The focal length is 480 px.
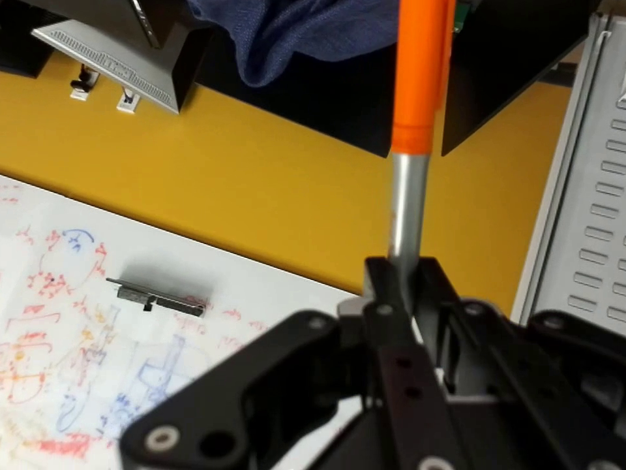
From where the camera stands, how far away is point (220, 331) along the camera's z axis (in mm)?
1475

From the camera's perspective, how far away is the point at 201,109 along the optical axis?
173.1 centimetres

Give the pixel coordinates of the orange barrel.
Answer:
(420,79)

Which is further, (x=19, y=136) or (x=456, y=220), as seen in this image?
(x=19, y=136)

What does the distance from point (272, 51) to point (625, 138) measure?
34.12 inches

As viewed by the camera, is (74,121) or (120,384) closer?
(120,384)

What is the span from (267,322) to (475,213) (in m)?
0.69

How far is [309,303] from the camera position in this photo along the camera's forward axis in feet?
4.75

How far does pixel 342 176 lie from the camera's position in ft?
5.08

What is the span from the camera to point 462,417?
0.09m

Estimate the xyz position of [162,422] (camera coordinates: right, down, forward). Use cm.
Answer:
(-2.8, 3.4, 8.8)

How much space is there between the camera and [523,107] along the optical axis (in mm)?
1439

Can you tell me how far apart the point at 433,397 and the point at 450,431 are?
11mm

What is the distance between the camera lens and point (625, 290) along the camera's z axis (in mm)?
984

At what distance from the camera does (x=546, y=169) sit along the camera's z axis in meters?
1.37

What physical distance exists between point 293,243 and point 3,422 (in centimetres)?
106.9

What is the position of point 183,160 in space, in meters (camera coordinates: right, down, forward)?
(-0.458, -0.265, 1.699)

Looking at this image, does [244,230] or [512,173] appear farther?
[244,230]
